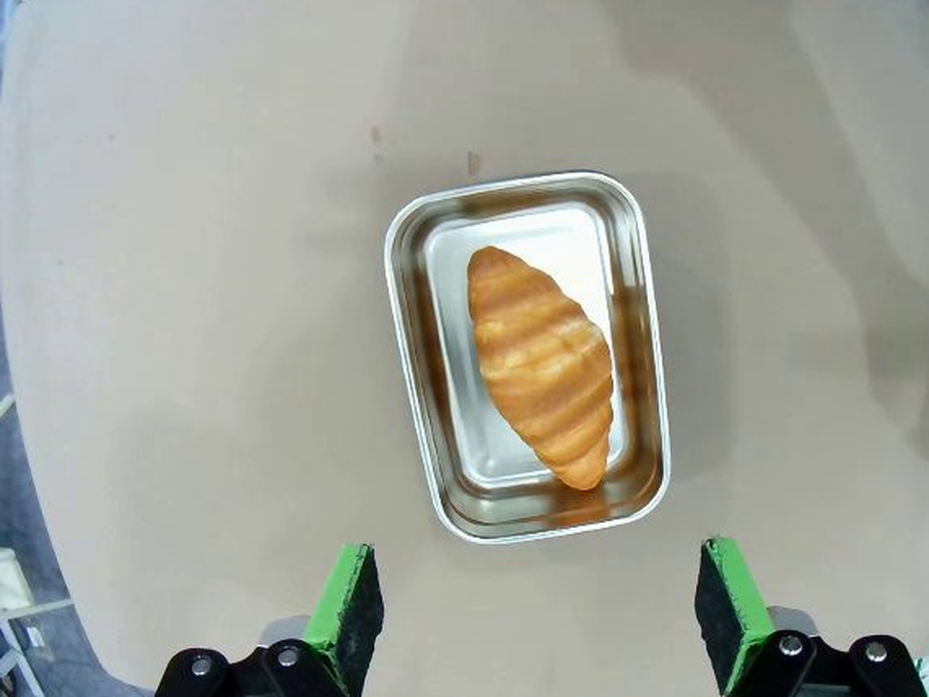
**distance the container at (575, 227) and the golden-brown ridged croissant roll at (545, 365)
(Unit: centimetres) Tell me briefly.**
Just about 8.4 centimeters.

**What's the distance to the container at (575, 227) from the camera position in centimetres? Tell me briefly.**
I'd estimate 32.0 centimeters.

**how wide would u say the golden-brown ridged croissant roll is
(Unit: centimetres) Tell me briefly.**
6.7 centimeters, roughly.

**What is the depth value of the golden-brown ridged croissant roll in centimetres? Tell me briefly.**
Somewhere near 29.7 centimeters.

